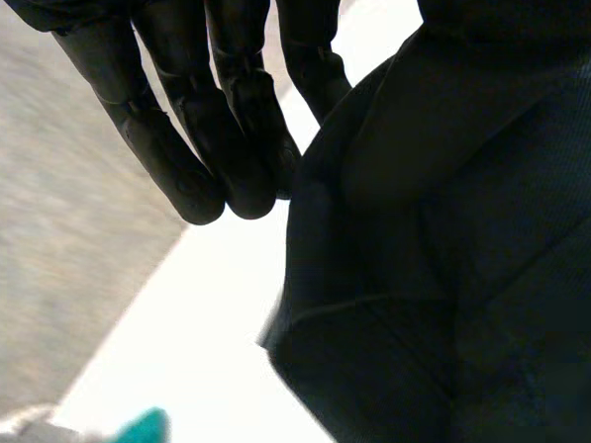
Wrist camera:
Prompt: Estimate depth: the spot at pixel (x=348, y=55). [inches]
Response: Roughly 24 inches.

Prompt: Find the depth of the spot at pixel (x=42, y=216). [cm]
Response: Roughly 55 centimeters.

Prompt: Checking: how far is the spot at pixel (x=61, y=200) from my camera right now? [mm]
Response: Roughly 565 millimeters.

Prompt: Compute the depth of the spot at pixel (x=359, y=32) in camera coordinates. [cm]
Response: Roughly 66 centimeters.

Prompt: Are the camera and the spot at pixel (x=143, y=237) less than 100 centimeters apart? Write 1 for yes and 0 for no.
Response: 1

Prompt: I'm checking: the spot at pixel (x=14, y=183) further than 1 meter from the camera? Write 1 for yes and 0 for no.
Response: 0

